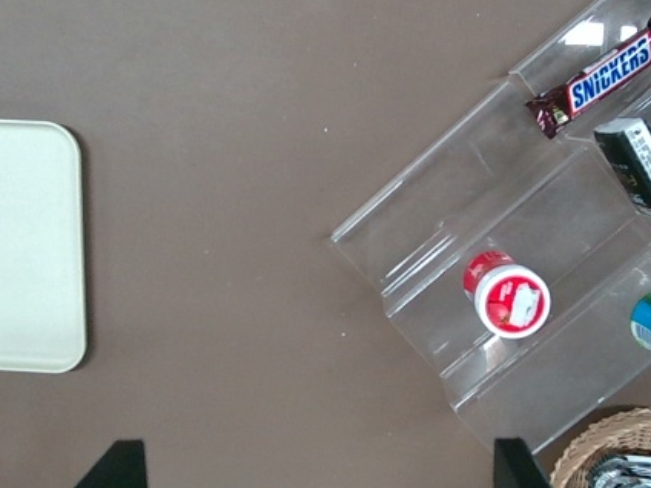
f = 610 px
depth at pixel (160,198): 62 cm
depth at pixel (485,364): 54 cm
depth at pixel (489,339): 55 cm
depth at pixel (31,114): 62 cm
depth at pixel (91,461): 69 cm
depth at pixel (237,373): 65 cm
